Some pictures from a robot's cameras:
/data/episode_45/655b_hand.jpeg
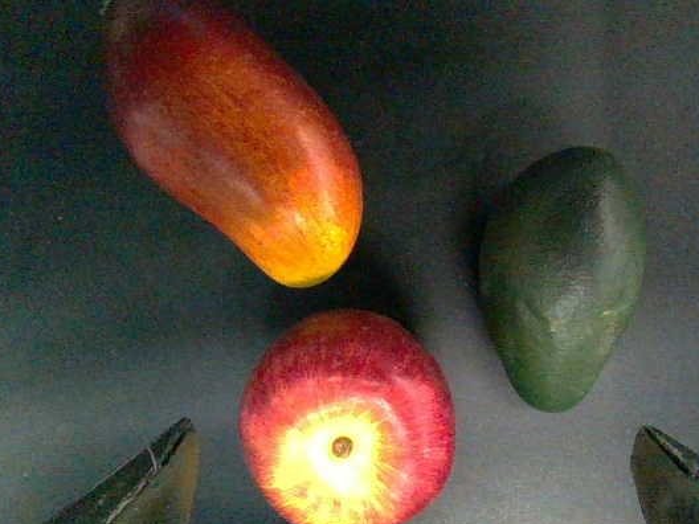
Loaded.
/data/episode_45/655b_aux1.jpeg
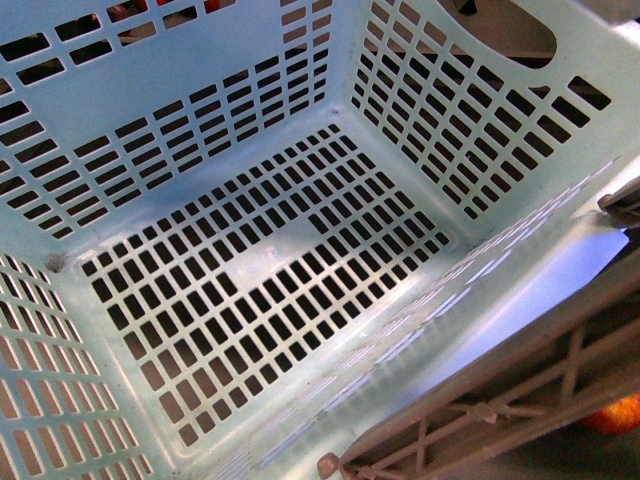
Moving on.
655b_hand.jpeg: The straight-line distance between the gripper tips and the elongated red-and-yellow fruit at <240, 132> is 4.8 inches.
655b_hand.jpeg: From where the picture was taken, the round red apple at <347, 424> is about 6.5 inches away.
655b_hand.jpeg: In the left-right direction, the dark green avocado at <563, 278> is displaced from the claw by 2.1 inches to the right.
